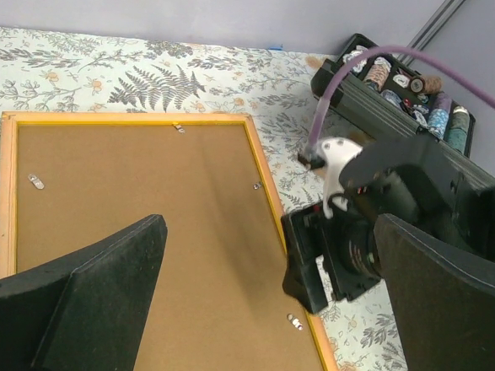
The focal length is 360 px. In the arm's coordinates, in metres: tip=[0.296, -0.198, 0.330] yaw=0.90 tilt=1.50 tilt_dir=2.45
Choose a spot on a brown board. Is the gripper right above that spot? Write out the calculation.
Brown board: pixel (122, 169)
Going straight down, the gripper lands at: (162, 348)
Error right in the image ~ -0.090 m
Error up in the image ~ 0.210 m
Image right, in the arm's axes = (cos(yaw), sin(yaw)) = (cos(0.90), sin(0.90)) = (0.622, 0.783)
Image up, in the arm's axes = (-sin(yaw), cos(yaw)) = (-0.783, 0.622)
Move = error right * image right + error up * image up = -0.090 * (0.622, 0.783) + 0.210 * (-0.783, 0.622) = (-0.220, 0.060) m
Goal = tip + move = (0.296, -0.198) + (-0.220, 0.060) = (0.076, -0.138) m
Length of the move = sqrt((-0.220)**2 + 0.060**2) = 0.228 m
Lined up (within 0.02 m)? 0.228 >= 0.02, so no
